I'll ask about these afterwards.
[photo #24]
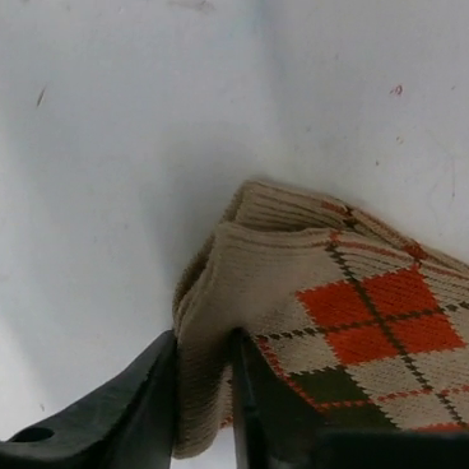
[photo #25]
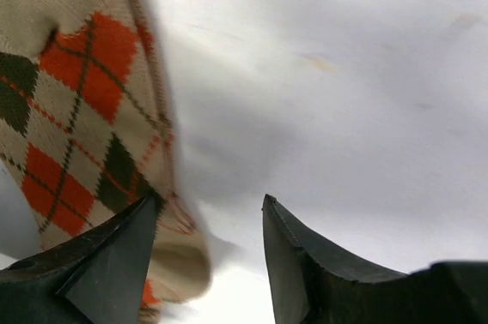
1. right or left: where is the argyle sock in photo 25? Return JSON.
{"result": "left"}
